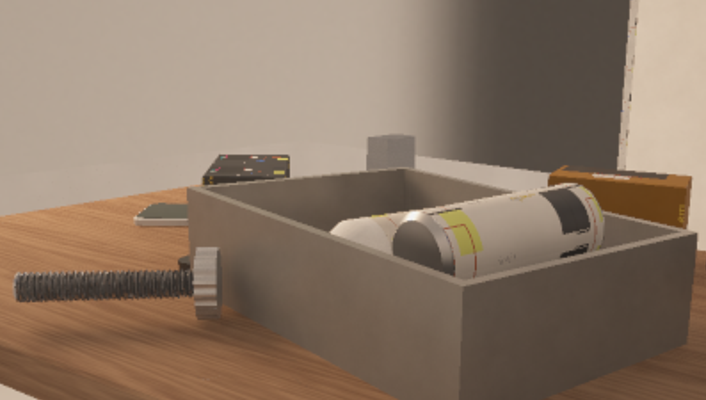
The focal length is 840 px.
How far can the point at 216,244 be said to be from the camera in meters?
0.604

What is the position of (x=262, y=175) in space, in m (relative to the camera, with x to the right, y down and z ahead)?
(-0.071, -0.020, 0.701)

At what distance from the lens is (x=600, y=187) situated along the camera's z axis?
667 millimetres

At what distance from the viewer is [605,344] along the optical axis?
18.23 inches

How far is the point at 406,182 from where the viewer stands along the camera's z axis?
733 mm

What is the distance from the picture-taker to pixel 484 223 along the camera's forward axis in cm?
45.9

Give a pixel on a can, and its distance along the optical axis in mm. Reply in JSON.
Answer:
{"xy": [502, 232], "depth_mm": 461}

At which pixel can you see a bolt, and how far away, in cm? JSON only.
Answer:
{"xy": [132, 285], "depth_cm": 56.2}

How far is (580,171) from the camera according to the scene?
70.5cm

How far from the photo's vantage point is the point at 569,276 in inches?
17.09

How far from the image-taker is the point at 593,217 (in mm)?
502

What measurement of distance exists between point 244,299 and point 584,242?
230mm

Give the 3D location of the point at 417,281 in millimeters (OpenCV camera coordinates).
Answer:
(33, 41, 419)
